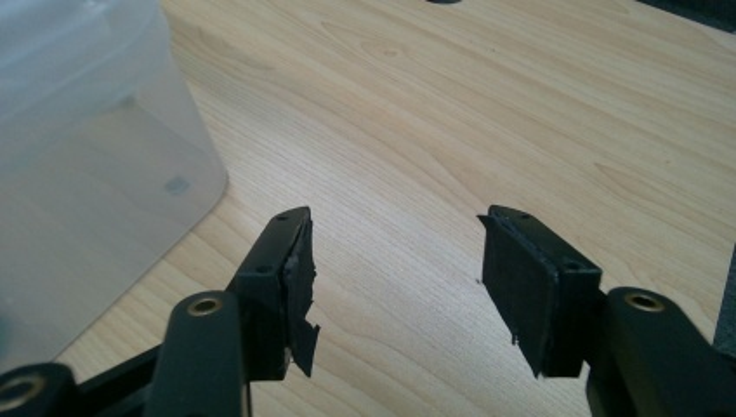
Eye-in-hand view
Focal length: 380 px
Say whether the spot at pixel (287, 44) is located less than 70 cm from the camera that shot this.
yes

how far is the spot at pixel (412, 264) from the spot at pixel (287, 44) in real life
19.0 cm

How far off is the spot at pixel (473, 25) from whoever took this picture?
29.4 cm

For the spot at pixel (131, 268) and the spot at pixel (124, 136), which is farther from the camera?
the spot at pixel (131, 268)

